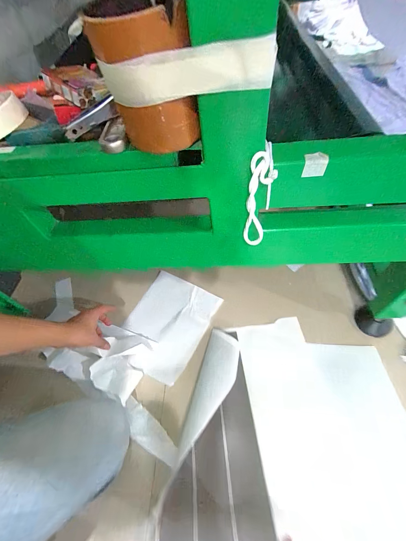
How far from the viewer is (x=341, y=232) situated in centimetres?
31.4

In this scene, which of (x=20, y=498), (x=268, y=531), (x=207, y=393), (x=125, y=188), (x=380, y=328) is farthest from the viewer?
(x=380, y=328)

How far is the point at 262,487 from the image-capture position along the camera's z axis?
401mm

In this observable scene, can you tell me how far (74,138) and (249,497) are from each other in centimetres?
57.2

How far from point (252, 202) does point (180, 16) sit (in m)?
0.157

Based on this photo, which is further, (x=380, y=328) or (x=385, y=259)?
(x=380, y=328)

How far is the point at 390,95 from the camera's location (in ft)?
3.798

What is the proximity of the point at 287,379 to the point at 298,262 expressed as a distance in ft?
0.912

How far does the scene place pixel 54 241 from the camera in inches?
13.98

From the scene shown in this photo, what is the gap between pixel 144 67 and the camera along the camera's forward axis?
0.564 ft

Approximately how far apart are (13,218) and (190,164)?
25.3 cm

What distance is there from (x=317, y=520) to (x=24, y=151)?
2.020 ft

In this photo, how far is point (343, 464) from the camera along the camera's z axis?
0.393 m

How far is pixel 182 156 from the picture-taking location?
0.237m

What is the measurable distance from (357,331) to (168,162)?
57.8cm

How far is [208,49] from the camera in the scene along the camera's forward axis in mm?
161

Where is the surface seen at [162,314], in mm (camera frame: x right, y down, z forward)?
(-108, 119, 651)

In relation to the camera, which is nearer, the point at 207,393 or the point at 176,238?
the point at 176,238

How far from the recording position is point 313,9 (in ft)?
5.605

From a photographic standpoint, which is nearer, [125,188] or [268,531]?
[125,188]

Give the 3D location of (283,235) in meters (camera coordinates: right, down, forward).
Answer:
(0.108, -0.047, 0.325)

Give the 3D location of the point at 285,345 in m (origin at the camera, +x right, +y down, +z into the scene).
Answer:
(0.188, 0.171, 0.550)

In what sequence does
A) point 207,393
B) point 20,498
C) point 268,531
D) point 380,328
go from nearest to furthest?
1. point 20,498
2. point 268,531
3. point 207,393
4. point 380,328
